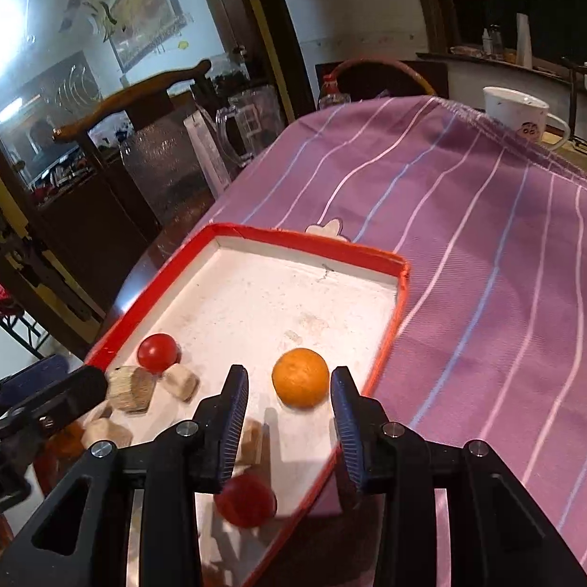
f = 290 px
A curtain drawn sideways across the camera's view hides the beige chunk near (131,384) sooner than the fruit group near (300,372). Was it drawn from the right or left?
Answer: left
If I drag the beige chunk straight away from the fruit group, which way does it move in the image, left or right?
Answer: left
